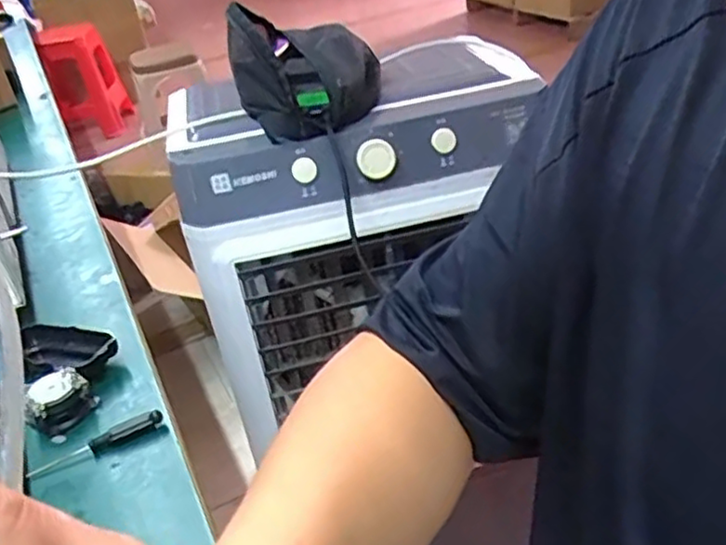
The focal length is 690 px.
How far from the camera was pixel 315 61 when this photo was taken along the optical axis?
29.67 inches

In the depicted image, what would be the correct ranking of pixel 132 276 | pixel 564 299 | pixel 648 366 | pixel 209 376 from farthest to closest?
pixel 132 276, pixel 209 376, pixel 564 299, pixel 648 366

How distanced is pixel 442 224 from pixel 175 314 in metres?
1.363

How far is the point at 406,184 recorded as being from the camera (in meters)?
0.721

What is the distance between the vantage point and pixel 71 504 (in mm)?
508

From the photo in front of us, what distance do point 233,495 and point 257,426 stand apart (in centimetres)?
66.5

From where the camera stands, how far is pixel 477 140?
72.8 cm

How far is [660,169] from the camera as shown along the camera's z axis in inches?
10.14

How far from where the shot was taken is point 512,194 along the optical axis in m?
0.341

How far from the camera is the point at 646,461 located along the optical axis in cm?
26.2

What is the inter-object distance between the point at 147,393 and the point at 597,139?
1.537ft

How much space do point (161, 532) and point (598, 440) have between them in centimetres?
32.7

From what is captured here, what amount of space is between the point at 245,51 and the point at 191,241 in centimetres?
20.6

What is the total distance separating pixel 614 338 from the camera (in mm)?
276

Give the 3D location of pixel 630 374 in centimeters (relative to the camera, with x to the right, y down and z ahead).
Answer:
(10.3, 3.9, 26.6)

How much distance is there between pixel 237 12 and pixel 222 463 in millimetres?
1030

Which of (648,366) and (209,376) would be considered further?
(209,376)

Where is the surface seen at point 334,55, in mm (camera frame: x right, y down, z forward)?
(-32, -242, 777)

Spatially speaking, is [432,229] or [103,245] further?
[103,245]

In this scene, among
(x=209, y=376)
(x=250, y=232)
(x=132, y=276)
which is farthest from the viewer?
(x=132, y=276)

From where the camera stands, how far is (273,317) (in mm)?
779

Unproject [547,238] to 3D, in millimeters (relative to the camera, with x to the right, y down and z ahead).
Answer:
(83, -15, 313)

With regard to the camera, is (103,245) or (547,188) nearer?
(547,188)
